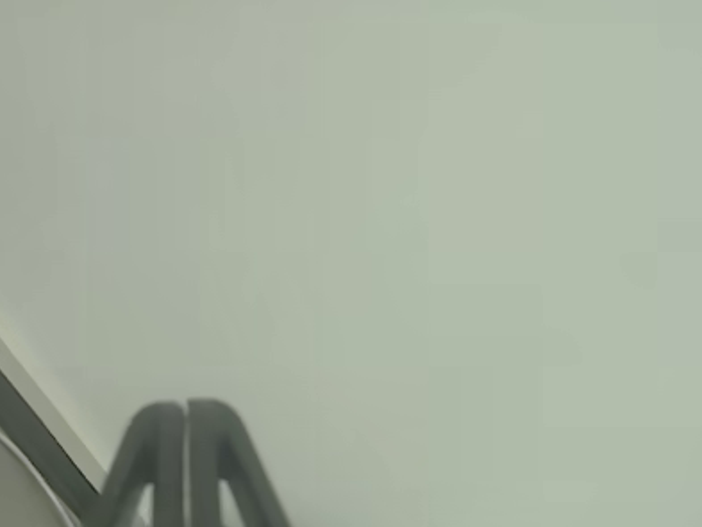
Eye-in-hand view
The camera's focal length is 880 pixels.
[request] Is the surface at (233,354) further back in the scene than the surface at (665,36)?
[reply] Yep
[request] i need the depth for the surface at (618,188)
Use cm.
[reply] 69.8 centimetres
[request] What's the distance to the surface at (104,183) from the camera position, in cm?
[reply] 70.0 centimetres
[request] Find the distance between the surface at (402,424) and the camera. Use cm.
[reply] 81.6 centimetres
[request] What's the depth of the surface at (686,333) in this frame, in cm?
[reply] 76.0 centimetres
